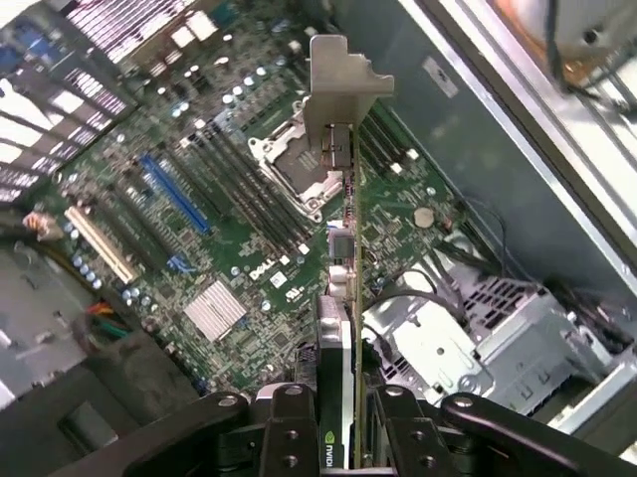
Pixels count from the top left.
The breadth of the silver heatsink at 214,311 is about 0.04 m.
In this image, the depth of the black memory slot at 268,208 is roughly 0.37 m.
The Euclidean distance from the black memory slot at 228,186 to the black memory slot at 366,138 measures 0.14 m.
